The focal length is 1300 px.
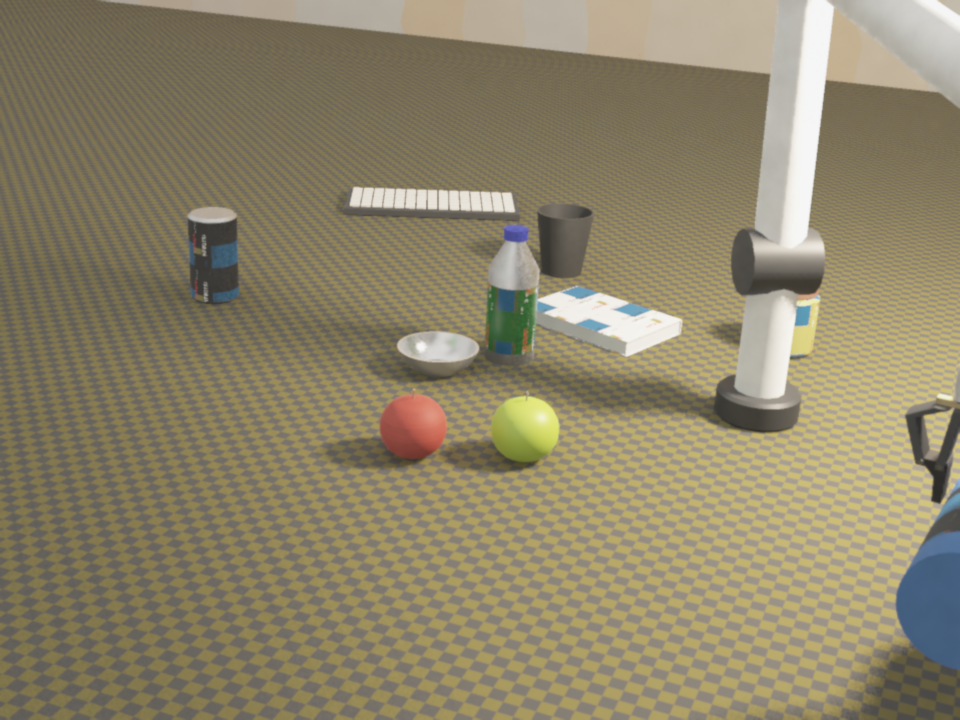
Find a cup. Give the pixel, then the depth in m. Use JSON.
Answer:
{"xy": [563, 238], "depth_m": 1.930}

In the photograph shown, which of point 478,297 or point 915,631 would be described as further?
point 478,297

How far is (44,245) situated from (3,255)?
7.1cm

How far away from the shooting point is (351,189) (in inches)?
91.49

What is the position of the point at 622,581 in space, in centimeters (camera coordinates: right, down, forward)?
(12.9, 20.1, 117.9)

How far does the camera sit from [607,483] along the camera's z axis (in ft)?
4.444

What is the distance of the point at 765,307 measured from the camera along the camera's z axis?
1.451 metres

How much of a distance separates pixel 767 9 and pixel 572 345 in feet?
7.579

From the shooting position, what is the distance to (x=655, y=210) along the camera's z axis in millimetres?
2338

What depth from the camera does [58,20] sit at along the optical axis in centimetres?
406.0

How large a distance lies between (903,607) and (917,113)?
103.77 inches

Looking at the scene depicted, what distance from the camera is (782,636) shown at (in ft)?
3.640

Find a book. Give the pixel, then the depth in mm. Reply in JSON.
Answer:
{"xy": [605, 320], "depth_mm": 1745}

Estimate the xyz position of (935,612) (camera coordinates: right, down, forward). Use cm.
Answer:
(31.7, 17.6, 90.5)

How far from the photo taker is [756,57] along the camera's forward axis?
3743 millimetres

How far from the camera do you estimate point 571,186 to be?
246.8cm

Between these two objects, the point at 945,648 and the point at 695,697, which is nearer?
the point at 945,648

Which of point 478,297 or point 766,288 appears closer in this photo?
point 766,288

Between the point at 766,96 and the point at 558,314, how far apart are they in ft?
6.189
